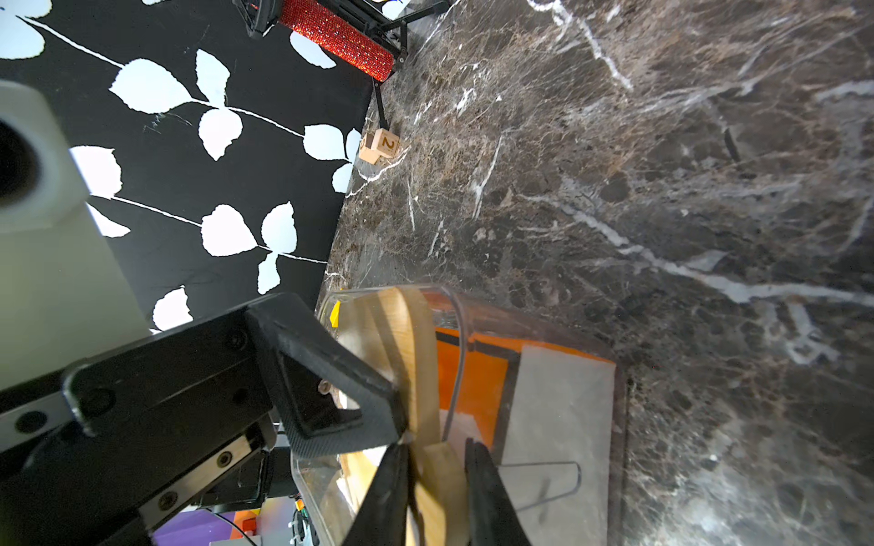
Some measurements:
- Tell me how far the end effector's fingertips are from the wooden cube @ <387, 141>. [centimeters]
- 43.4 centimetres
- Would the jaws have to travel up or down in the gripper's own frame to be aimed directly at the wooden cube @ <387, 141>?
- up
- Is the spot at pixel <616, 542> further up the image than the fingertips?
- no
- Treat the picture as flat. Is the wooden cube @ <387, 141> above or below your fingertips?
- above
